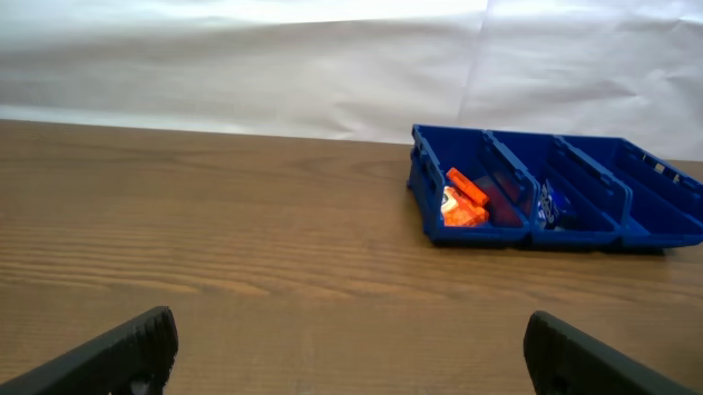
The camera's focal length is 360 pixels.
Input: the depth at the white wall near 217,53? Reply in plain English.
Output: The white wall near 217,53 sits 53.4 cm from the camera.
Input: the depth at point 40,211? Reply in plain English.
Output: Point 40,211 sits 38.3 cm from the camera.
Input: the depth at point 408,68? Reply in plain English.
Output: Point 408,68 sits 54.7 cm from the camera.
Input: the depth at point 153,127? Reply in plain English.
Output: Point 153,127 sits 59.2 cm from the camera.
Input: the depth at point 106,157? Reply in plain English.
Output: Point 106,157 sits 49.8 cm from the camera.
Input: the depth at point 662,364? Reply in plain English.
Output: Point 662,364 sits 29.4 cm from the camera.
